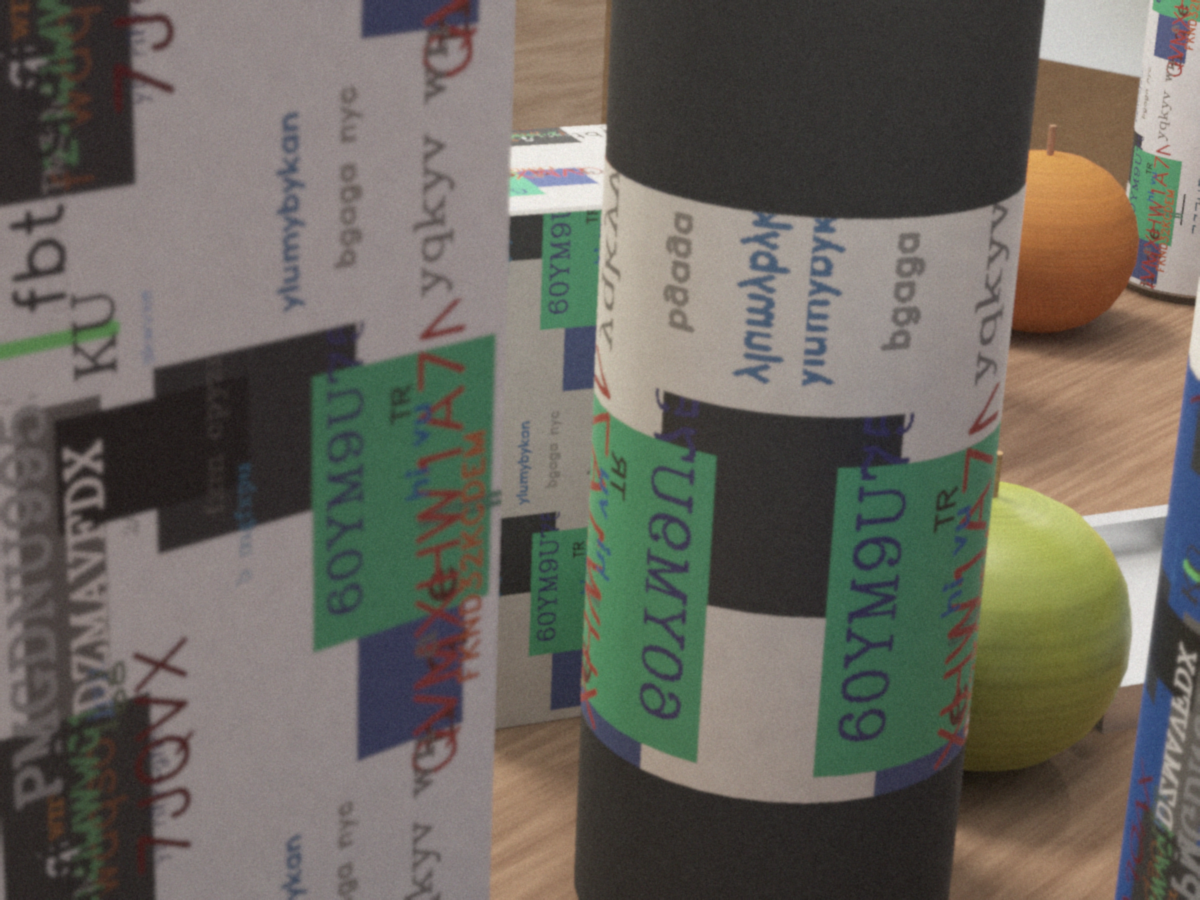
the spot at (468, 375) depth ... 11 inches
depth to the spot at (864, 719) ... 17 inches
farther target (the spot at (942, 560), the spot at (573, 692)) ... The spot at (573, 692)
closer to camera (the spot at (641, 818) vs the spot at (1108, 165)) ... The spot at (641, 818)
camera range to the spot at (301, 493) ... 11 inches
